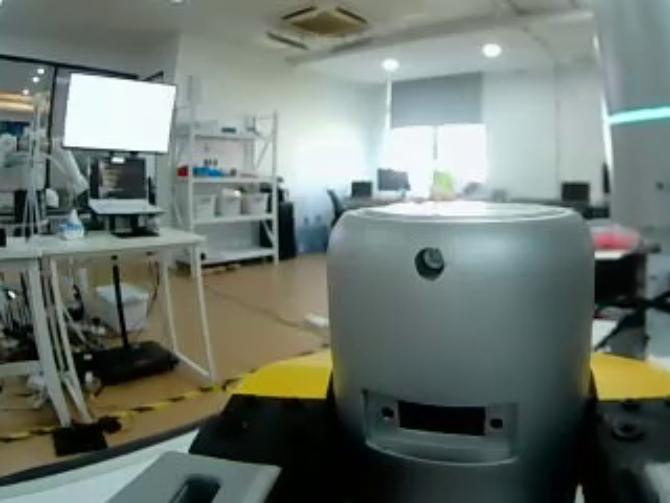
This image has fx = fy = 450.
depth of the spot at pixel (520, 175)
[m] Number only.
4.78
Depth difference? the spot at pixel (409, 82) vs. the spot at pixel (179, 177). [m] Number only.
0.91
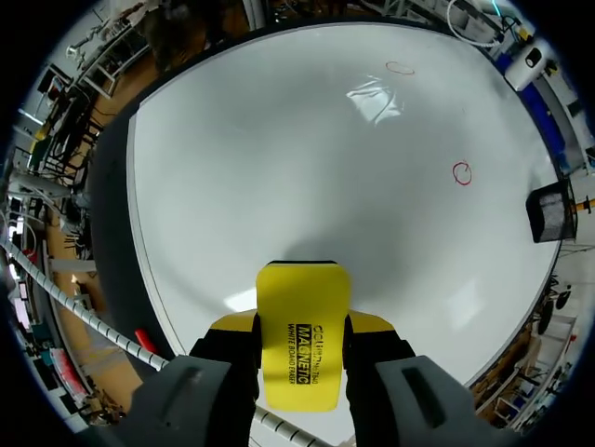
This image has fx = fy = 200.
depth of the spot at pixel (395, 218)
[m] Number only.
0.15
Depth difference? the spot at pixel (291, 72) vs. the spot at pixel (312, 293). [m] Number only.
0.08
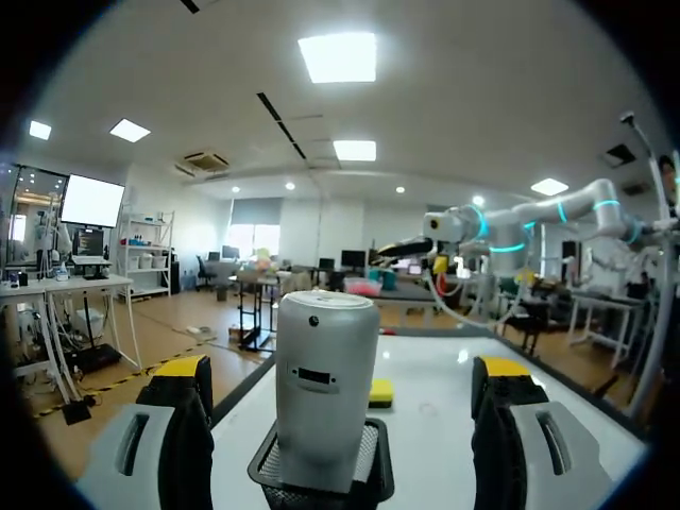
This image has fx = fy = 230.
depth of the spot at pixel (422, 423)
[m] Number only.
0.24
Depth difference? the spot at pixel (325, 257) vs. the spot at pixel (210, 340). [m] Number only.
2.92
